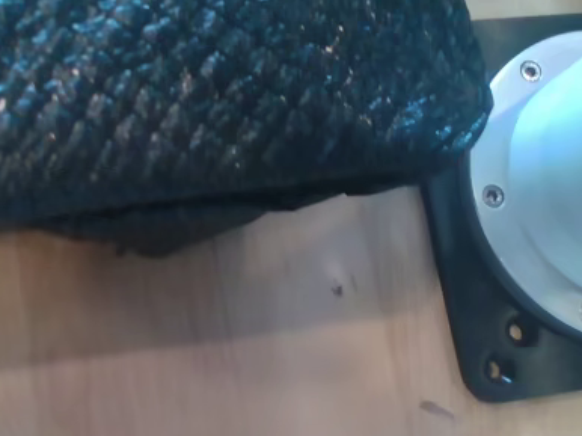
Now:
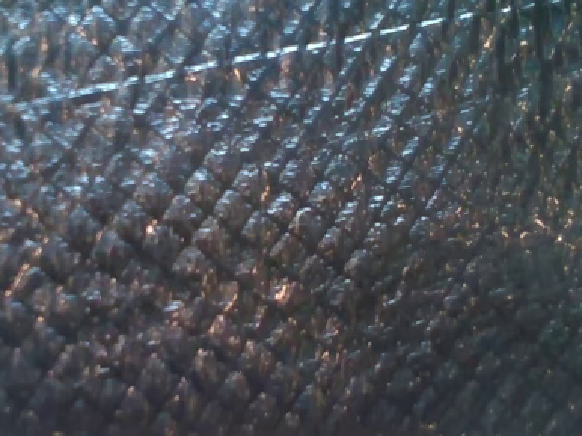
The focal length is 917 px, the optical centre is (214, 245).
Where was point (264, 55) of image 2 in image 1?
out of view
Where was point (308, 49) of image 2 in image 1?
out of view
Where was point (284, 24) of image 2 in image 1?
out of view
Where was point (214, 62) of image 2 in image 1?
out of view
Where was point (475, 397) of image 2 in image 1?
[135, 131]
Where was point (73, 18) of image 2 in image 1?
out of view
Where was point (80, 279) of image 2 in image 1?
out of view
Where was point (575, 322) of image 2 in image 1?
[240, 57]
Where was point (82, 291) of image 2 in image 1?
out of view
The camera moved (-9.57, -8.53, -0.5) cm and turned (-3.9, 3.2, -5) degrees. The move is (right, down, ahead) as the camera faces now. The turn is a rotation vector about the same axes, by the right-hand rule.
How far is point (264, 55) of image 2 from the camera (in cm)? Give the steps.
In image 1: out of view, so can't triangulate
Depth by eye ~ 23.6 cm
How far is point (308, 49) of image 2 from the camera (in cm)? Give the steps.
In image 1: out of view, so can't triangulate
Depth by eye ~ 23.9 cm
